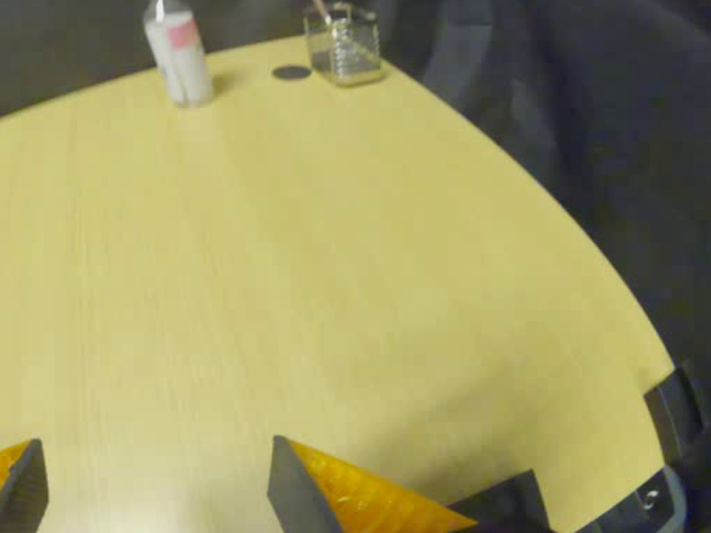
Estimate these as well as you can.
The spot at pixel x=205, y=307 is how far from the camera? I need it in centimeters.
Answer: Along the camera's viewing axis, the spot at pixel x=205, y=307 is 32.3 centimetres out.
Hey, which is nearer the camera, the spot at pixel x=244, y=285 or the spot at pixel x=72, y=420?
Answer: The spot at pixel x=244, y=285 and the spot at pixel x=72, y=420 differ in depth, and the closer of them is the spot at pixel x=72, y=420.
Q: distance between the spot at pixel x=42, y=68 and the spot at pixel x=72, y=420? I need it in centimeters.
Answer: The direct distance between the spot at pixel x=42, y=68 and the spot at pixel x=72, y=420 works out to 61.1 centimetres.
From the camera, how far is the spot at pixel x=183, y=177? I need it in centimeters.
Answer: The photo places the spot at pixel x=183, y=177 at a depth of 42.4 centimetres.
How far back from the lens is the spot at pixel x=94, y=169? I need it in centimeters.
Answer: In this image, the depth of the spot at pixel x=94, y=169 is roughly 43.5 centimetres.
Next, the distance between the spot at pixel x=94, y=169 and the spot at pixel x=183, y=177. I need it in centimeters.
Answer: The spot at pixel x=94, y=169 and the spot at pixel x=183, y=177 are 12.0 centimetres apart.
